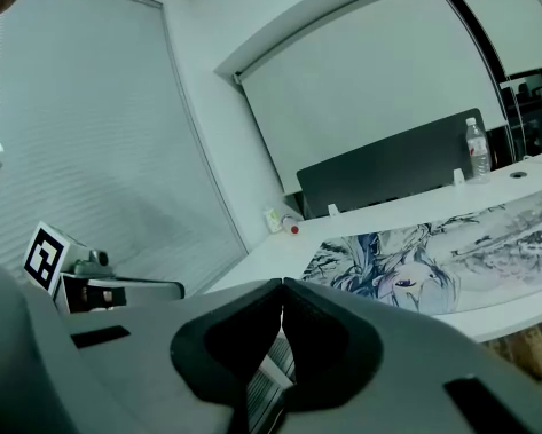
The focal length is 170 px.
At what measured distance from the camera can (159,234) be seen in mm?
555

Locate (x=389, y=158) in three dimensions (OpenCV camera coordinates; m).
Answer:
(0.441, -0.209, 0.537)

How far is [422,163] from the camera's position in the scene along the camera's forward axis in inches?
18.85

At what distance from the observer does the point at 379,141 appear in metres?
0.528

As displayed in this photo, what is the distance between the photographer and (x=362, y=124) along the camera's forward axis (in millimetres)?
671

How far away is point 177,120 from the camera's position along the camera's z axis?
0.640 metres

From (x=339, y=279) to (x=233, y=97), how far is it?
107.5 centimetres

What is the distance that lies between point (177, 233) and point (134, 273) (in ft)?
0.654

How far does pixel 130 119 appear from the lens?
48.7 centimetres

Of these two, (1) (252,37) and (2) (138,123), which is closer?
(2) (138,123)

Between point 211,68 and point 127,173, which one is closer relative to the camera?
point 127,173

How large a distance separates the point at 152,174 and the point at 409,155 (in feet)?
3.094

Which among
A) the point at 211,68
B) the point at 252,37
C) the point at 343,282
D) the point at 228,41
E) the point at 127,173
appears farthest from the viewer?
the point at 211,68

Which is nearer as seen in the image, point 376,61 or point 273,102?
point 376,61

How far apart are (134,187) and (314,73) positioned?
936mm

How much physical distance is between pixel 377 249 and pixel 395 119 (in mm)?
619

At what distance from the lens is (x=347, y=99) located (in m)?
0.654

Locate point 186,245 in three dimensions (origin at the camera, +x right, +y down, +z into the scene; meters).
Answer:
(-0.316, 0.111, 0.622)

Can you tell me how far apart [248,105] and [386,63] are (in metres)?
0.833

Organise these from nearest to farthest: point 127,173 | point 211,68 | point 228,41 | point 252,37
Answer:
point 127,173
point 252,37
point 228,41
point 211,68

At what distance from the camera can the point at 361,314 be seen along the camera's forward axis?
65 millimetres

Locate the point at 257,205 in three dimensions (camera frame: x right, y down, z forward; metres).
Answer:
(-0.072, -0.058, 0.895)

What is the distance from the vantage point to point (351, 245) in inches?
19.00
